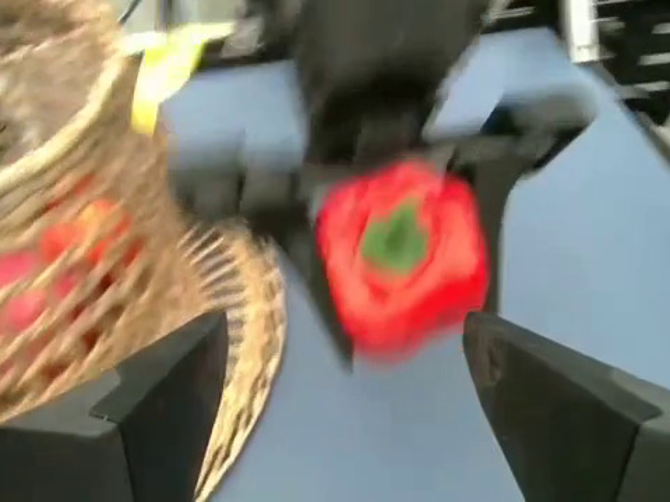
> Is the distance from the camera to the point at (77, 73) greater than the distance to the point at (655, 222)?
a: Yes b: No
b
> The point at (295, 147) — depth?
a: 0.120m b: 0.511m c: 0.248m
b
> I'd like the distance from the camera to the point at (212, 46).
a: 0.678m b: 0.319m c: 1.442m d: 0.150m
a
